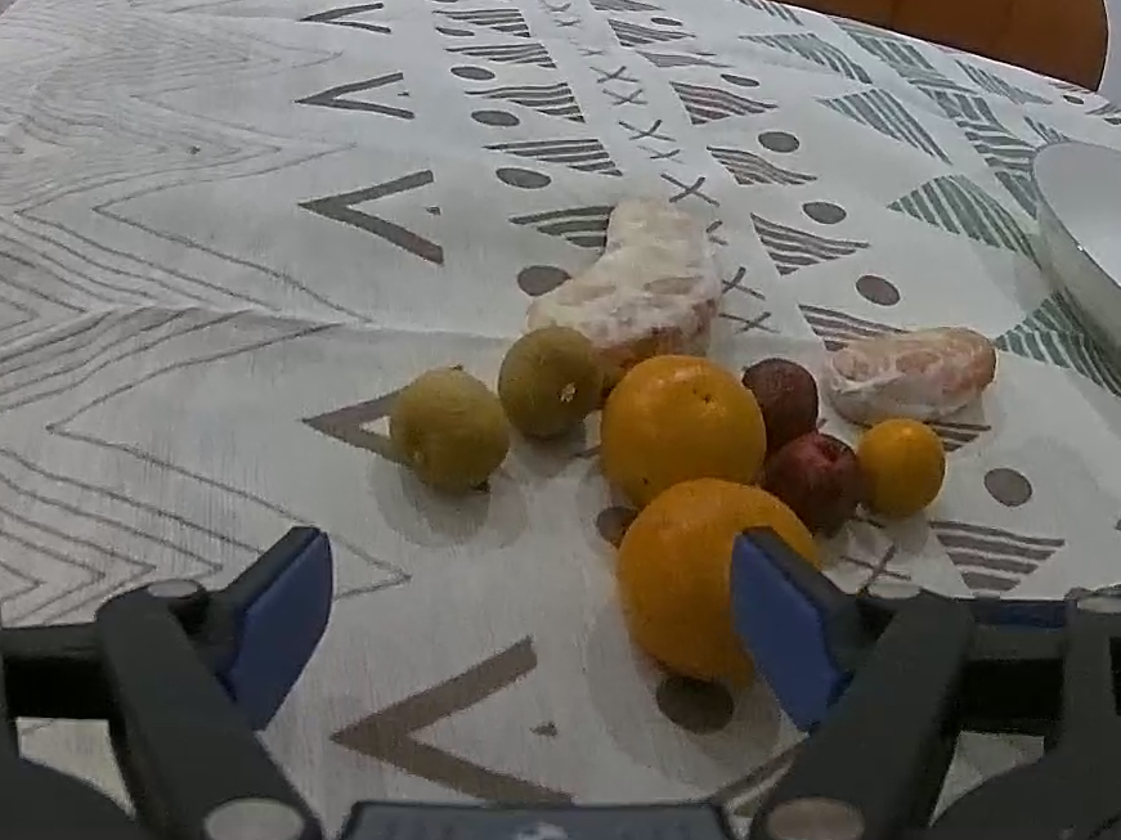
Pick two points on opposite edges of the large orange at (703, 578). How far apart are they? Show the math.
True size ≈ 4.1 cm
Edge pixels: (653, 665), (758, 486)
Apparent size = √((758 − 653)² + (665 − 486)²) = 208 px
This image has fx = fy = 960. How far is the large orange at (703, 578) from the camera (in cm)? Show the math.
Distance from the camera = focal length × true size ÷ apparent size = 960 × 4.1 ÷ 208 = 18.9 cm
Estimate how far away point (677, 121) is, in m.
0.386
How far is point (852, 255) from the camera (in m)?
0.340
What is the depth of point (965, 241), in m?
0.369
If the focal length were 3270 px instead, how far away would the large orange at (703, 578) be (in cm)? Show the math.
Distance from the camera = focal length × true size ÷ apparent size = 3270 × 4.1 ÷ 208 = 64.5 cm
